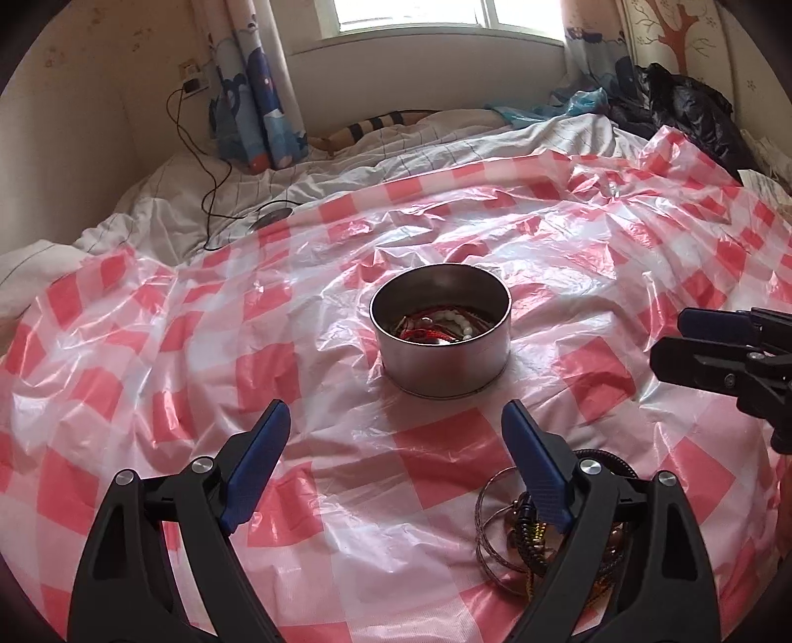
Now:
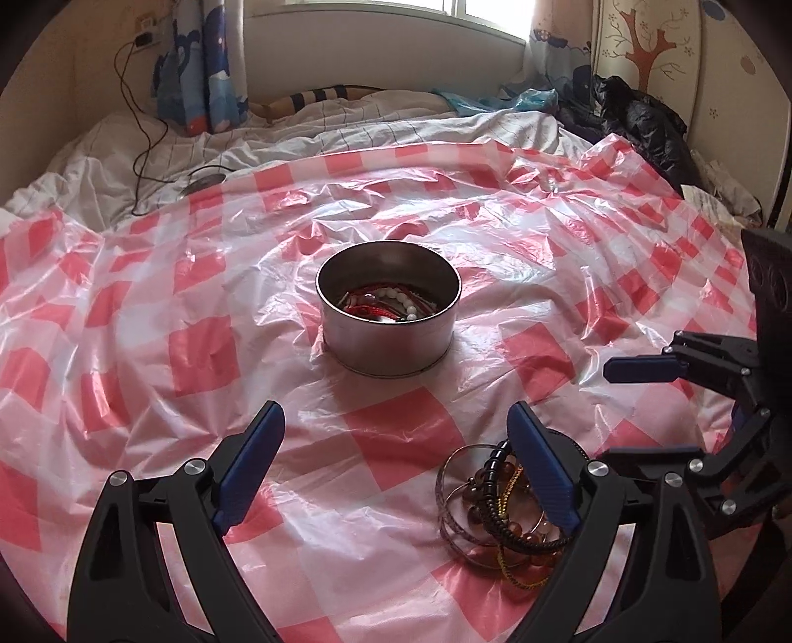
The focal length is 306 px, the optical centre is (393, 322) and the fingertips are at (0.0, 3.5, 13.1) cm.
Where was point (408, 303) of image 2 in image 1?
[465, 325]
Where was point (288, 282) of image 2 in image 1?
[350, 309]
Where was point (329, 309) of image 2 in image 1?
[381, 333]
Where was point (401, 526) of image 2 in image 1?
[437, 544]
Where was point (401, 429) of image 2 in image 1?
[448, 449]
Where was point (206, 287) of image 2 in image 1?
[272, 315]
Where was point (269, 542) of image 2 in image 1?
[308, 549]
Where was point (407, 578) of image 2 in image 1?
[433, 595]
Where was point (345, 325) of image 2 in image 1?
[396, 348]
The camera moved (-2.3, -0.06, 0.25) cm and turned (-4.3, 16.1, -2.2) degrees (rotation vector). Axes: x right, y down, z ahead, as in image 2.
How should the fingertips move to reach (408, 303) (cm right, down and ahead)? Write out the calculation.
Same point in image 1: (465, 325)
Lens distortion: small
Without the rotation = (465, 325) rotated by (4.3, -16.1, 2.2) degrees = (378, 303)
Parallax in x = 378 - 408 = -30 px
Pixels from centre = 378 - 393 = -15 px
Depth = (focal length · move right - pixels from centre · move ahead) / parallax = (306 · (-2.3) - (-15) · 0.25) / (-30) = (-703.8 - (-3.75)) / (-30) = -700.05 / (-30) = 23.3 cm
Right of the camera = (x - centre x) · depth / focal length = (408 - 393) · 23.3 / 306 = 1.1 cm
Down from the camera = (y - centre y) · depth / focal length = (303 - 322) · 23.3 / 306 = -1.4 cm
From the fingertips = (right, down, depth) - fingertips = (1.1, -1.4, 23.3) - (0.0, 3.5, 13.1) = (1.1, -4.9, 10.2) cm
Between the fingers? no
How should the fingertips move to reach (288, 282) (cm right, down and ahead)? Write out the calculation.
Same point in image 1: (350, 309)
Lens distortion: too large to triangulate
Depth by eye ≈ 25.3 cm
Right of the camera ≈ -9.1 cm
Down from the camera ≈ -3.5 cm
From the fingertips = (right, down, depth) - fingertips = (-9.1, -3.5, 25.3) - (0.0, 3.5, 13.1) = (-9.1, -7.0, 12.2) cm
Between the fingers? no
